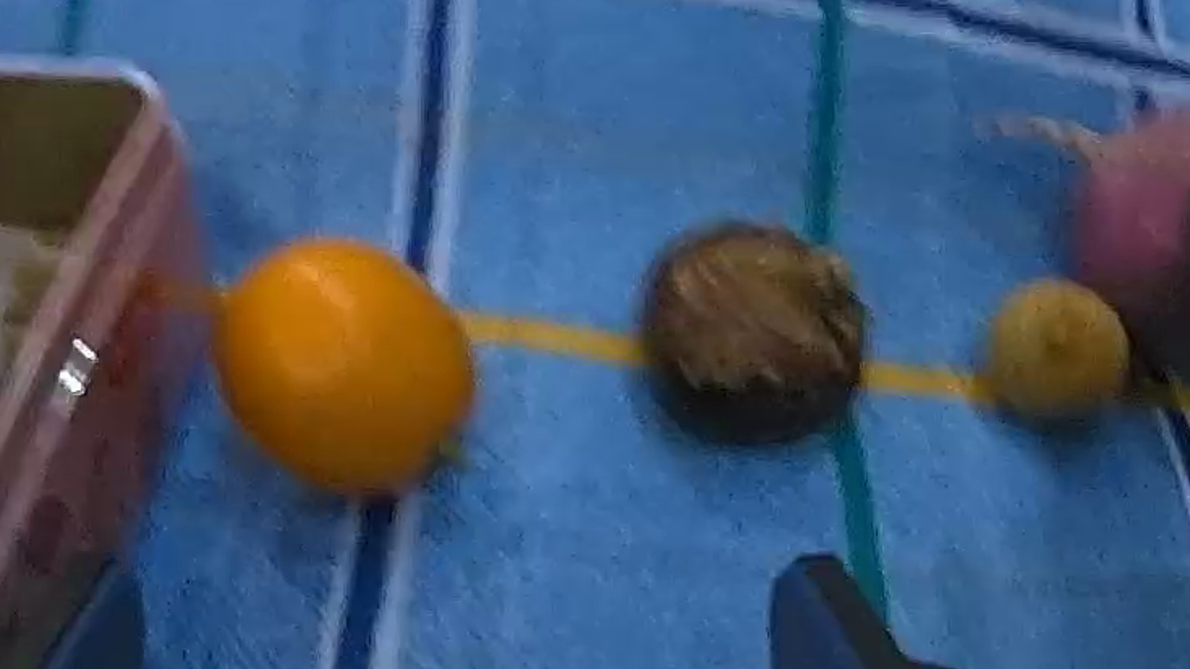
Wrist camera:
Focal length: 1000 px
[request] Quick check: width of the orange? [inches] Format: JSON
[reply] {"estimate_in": 1.4}
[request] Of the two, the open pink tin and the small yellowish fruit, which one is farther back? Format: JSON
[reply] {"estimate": "small yellowish fruit"}
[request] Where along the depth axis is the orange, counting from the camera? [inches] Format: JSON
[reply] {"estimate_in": 5.4}
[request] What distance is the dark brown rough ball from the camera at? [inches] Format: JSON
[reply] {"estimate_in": 6.0}
